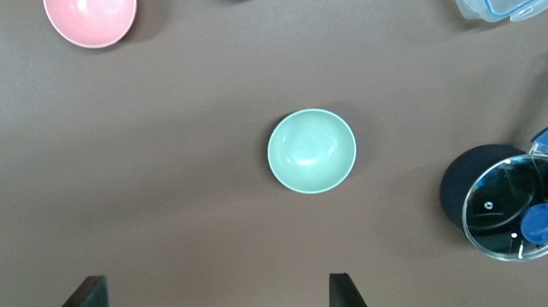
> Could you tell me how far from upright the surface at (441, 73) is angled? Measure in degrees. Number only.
90
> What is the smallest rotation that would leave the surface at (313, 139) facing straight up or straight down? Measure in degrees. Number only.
3
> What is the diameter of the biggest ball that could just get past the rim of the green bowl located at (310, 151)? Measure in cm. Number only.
12.2
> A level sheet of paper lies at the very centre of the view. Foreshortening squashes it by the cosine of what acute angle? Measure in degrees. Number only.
16
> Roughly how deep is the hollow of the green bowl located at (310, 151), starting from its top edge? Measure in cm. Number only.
4.4
